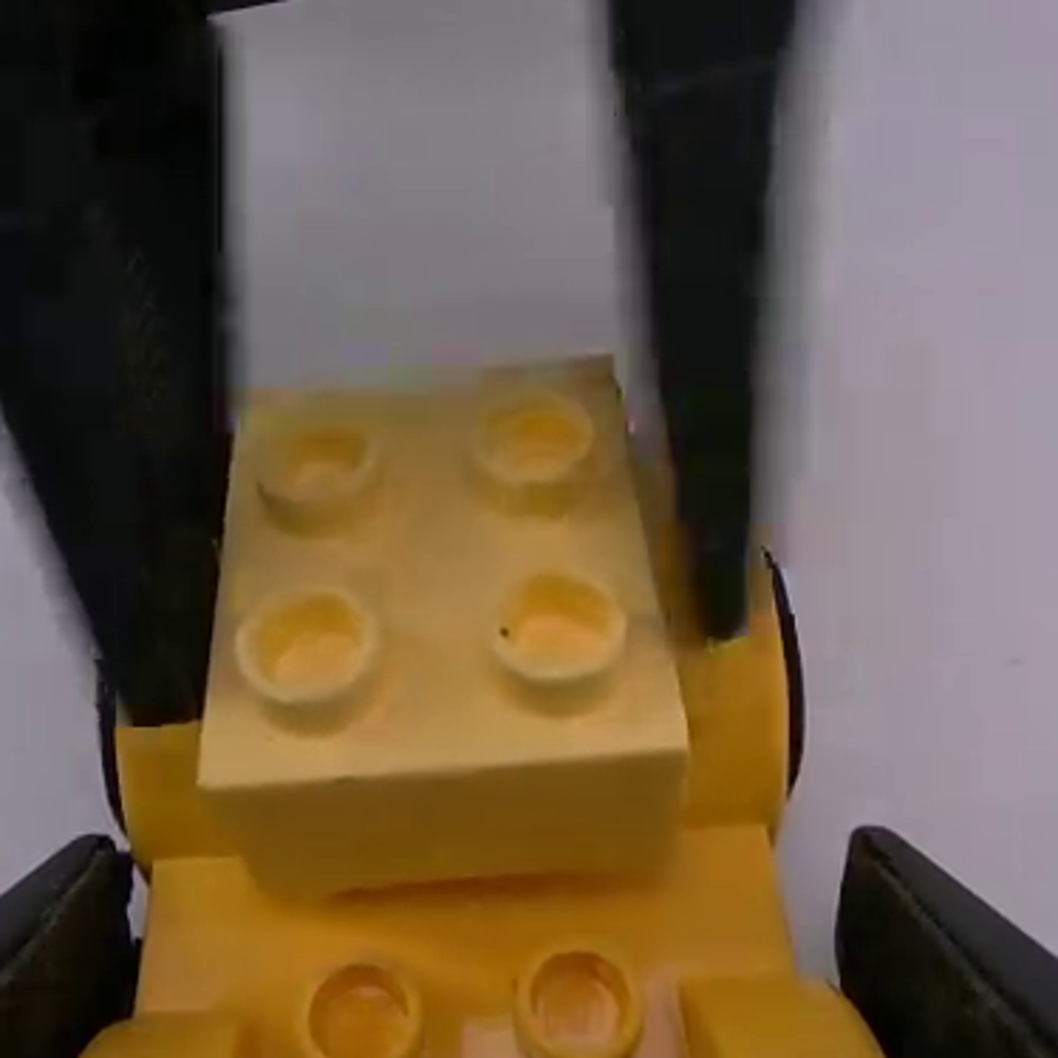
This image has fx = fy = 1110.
Q1. Is the yellow studded block at <442, 683>'s width bigger than 2.2 cm?
A1. Yep.

Q2. Please tell me the depth of the yellow studded block at <442, 683> as seen from the camera. Answer in cm.
A2. 7.7 cm.

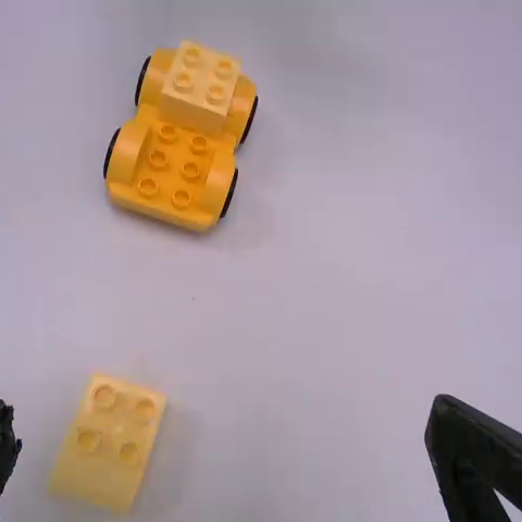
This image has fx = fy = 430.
Q3. Please tell me the depth of the paler yellow block at <106, 450> as seen from the camera. Answer in cm.
A3. 15.5 cm.

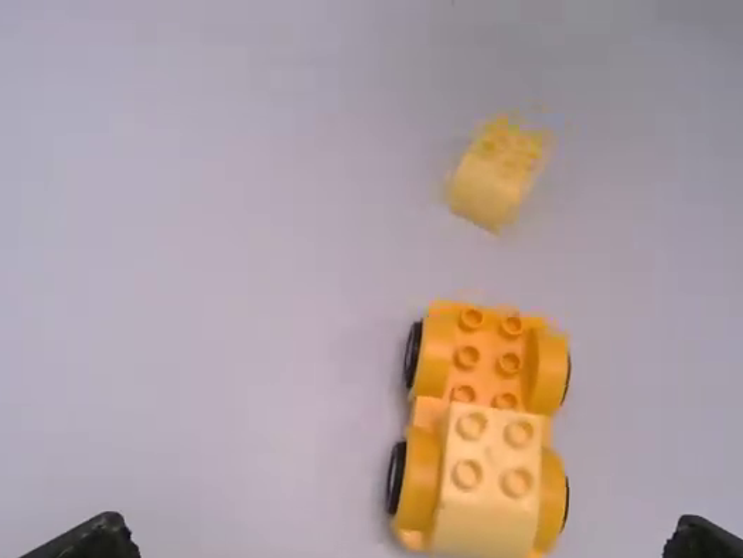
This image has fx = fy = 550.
Q4. Please tell me the depth of the small yellow block at <498, 170> as seen from the camera. Answer in cm.
A4. 25.0 cm.

